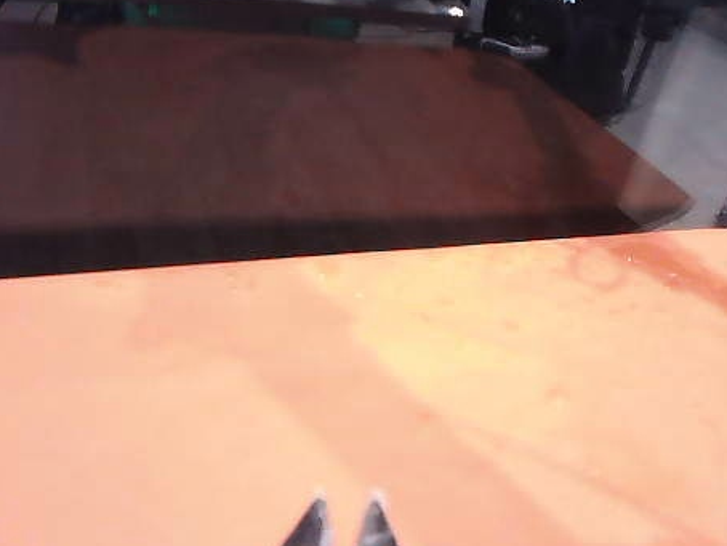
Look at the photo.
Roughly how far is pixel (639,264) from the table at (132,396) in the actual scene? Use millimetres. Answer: 438 mm.
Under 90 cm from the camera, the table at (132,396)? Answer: Yes.
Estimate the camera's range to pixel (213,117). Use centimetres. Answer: 76.1 cm.
